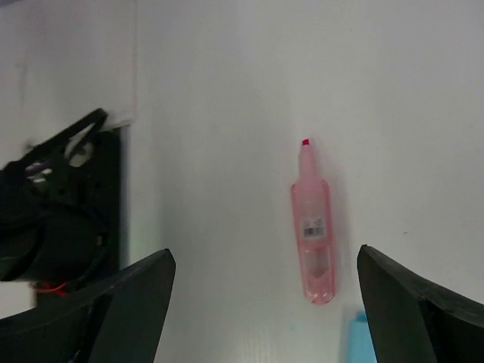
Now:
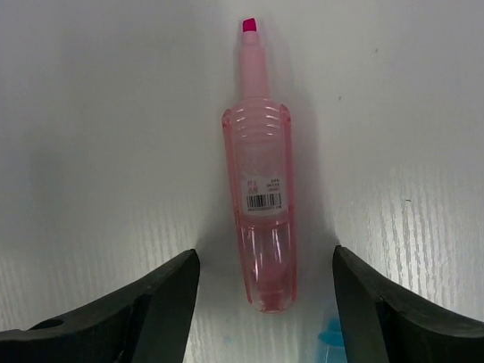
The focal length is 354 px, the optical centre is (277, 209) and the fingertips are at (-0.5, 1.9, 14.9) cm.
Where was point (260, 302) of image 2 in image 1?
[311, 296]
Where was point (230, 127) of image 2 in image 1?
[295, 192]
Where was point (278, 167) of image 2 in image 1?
[321, 212]
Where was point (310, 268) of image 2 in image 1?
[344, 277]
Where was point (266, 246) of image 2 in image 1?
[314, 259]
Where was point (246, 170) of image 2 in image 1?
[303, 215]
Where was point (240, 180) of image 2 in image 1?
[300, 221]
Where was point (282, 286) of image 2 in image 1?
[325, 286]
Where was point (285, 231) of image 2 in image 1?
[326, 250]
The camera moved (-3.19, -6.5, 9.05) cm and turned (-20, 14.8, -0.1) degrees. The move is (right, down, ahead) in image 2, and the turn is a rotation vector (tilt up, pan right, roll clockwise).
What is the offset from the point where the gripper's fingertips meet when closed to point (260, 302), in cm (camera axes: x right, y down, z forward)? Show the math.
Match in image 1: (311, 296)
Lens distortion: small
Corrected for the turn = (311, 296) rotated by (20, -14.8, 0.1) degrees = (218, 170)
Parallax in y = 170 − 302 = -132 px
Pixels from centre = 170 − 209 = -39 px
Depth = (focal length × move down − pixels from centre × move ahead) / parallax = (354 × (-6.5) − (-39) × 9.05) / (-132) = (-2301 − (-352.95)) / (-132) = -1948.05 / (-132) = 14.8 cm
Right of the camera = (x − centre x) × depth / focal length = (260 − 277) × 14.8 / 354 = -0.7 cm
Down from the camera = (y − centre y) × depth / focal length = (302 − 209) × 14.8 / 354 = 3.9 cm
From the fingertips = (right, down, depth) − fingertips = (-0.7, 3.9, 14.8) − (-0.5, 1.9, 14.9) = (-0.2, 2.0, -0.1) cm
Is that point where the fingertips would close? maybe
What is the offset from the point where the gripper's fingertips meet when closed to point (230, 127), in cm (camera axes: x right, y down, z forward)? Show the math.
Match in image 1: (295, 192)
Lens distortion: small
Corrected for the turn = (295, 192) rotated by (20, -14.8, 0.1) degrees = (199, 58)
Parallax in y = 58 − 127 = -69 px
Pixels from centre = 58 − 209 = -151 px
Depth = (focal length × move down − pixels from centre × move ahead) / parallax = (354 × (-6.5) − (-151) × 9.05) / (-69) = (-2301 − (-1366.55)) / (-69) = -934.45 / (-69) = 13.5 cm
Right of the camera = (x − centre x) × depth / focal length = (230 − 277) × 13.5 / 354 = -1.8 cm
Down from the camera = (y − centre y) × depth / focal length = (127 − 209) × 13.5 / 354 = -3.1 cm
From the fingertips = (right, down, depth) − fingertips = (-1.8, -3.1, 13.5) − (-0.5, 1.9, 14.9) = (-1.3, -5.0, -1.4) cm
Is that point where the fingertips would close? no
